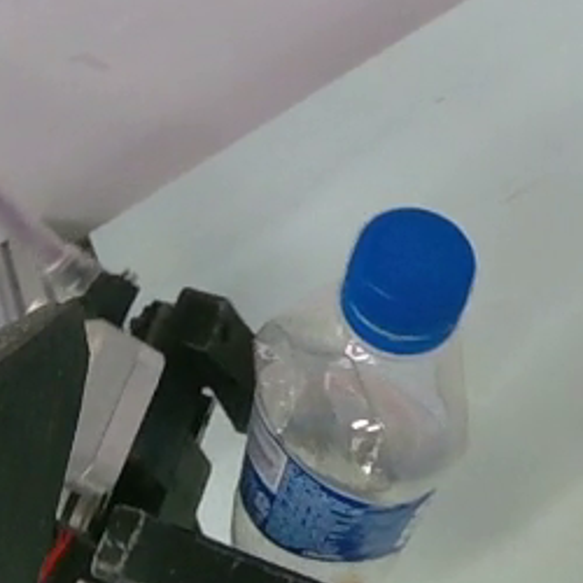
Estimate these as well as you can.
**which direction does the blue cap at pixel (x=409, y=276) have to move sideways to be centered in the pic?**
left

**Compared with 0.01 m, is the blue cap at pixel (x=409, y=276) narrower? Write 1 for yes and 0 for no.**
0

